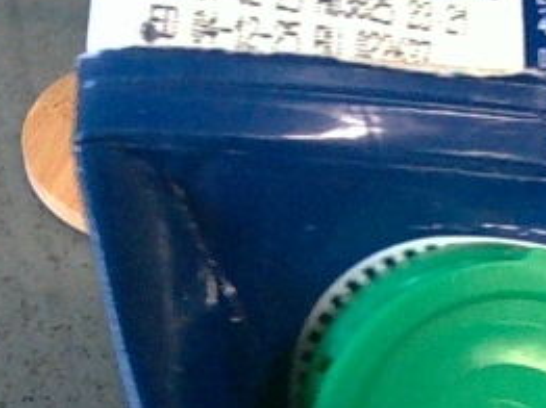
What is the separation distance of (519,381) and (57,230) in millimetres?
287

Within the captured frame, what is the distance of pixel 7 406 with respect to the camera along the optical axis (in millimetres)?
263

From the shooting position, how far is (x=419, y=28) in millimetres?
65

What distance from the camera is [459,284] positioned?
0.191 feet

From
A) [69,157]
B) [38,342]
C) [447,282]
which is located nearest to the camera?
[447,282]

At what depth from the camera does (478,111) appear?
6.2 centimetres

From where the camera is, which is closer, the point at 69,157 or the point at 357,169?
the point at 357,169

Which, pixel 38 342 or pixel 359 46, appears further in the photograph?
pixel 38 342

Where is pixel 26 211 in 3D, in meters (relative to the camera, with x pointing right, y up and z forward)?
(-0.097, -0.003, 0.333)

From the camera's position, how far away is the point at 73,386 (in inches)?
10.69

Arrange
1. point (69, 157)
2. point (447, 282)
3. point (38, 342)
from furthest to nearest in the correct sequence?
point (69, 157), point (38, 342), point (447, 282)

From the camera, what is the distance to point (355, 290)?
0.07 m

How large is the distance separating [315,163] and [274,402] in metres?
0.02

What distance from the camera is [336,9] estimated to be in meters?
0.07

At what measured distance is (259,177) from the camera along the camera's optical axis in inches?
2.42

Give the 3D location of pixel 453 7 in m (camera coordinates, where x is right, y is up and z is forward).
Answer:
(0.014, 0.015, 0.067)

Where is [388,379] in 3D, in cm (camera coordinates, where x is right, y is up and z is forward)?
(0.8, -1.3, 5.9)

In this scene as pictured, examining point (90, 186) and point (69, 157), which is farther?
point (69, 157)

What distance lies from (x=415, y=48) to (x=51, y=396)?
0.761 feet

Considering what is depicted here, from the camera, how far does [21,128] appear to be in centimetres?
37.5
